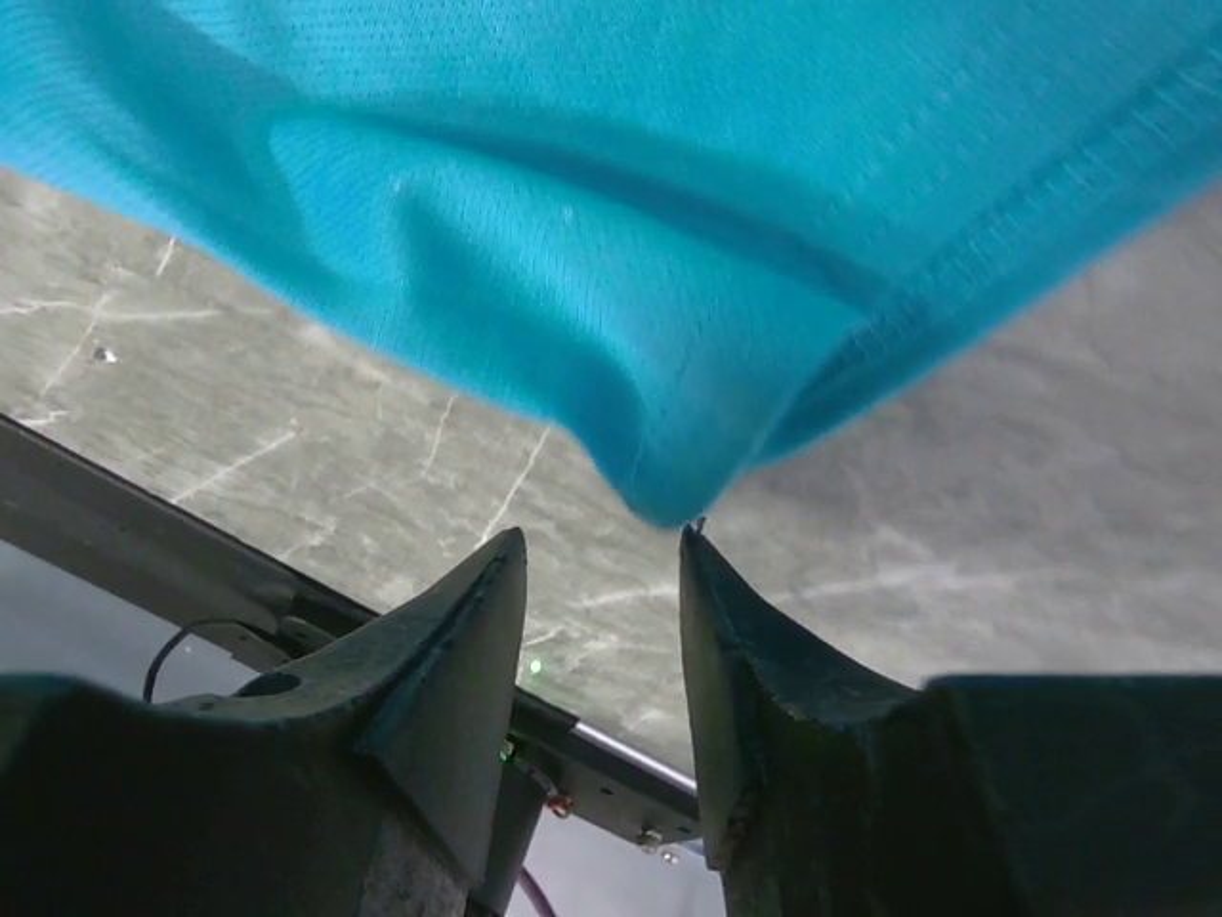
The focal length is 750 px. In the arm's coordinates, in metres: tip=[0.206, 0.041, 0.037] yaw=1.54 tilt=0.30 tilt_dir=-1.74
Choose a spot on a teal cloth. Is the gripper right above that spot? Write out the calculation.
Teal cloth: pixel (680, 230)
Where the gripper would land: (626, 481)
Offset right in the image ≈ 0.008 m
Offset up in the image ≈ 0.059 m
Image right, in the arm's axes = (cos(yaw), sin(yaw)) = (cos(1.54), sin(1.54)) = (0.031, 1.000)
Image up, in the arm's axes = (-sin(yaw), cos(yaw)) = (-1.000, 0.031)
Move = offset right * image right + offset up * image up = 0.008 * (0.031, 1.000) + 0.059 * (-1.000, 0.031) = (-0.059, 0.010) m
Goal = tip + move = (0.206, 0.041) + (-0.059, 0.010) = (0.147, 0.051) m
Distance to move = sqrt((-0.059)^2 + 0.010^2) = 0.060 m
Lined up (within 0.02 m)? 0.060 >= 0.02, so no
